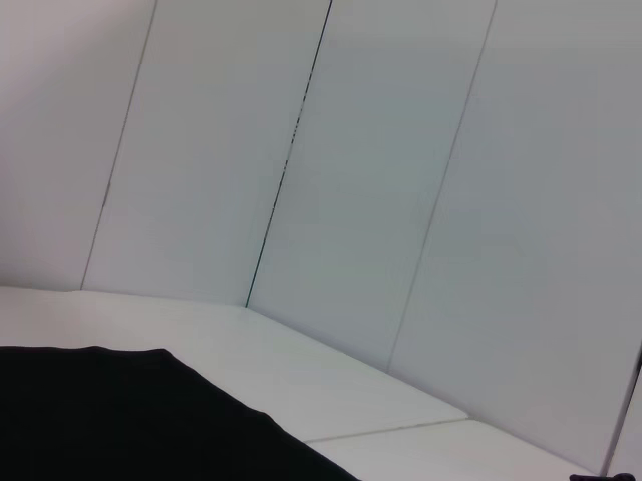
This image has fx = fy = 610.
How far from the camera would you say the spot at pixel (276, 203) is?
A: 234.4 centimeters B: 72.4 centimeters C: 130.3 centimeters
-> C
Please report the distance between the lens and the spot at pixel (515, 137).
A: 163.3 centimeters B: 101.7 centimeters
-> B
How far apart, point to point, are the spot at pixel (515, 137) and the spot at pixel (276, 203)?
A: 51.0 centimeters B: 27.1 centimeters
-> A
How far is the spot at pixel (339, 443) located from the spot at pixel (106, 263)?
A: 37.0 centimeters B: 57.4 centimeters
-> B
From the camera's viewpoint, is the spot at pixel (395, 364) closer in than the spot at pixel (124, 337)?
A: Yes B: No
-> B
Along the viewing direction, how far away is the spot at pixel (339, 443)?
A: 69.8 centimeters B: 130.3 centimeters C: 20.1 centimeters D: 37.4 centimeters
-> A
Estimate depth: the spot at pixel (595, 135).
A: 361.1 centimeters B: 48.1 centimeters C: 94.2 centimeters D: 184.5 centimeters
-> C
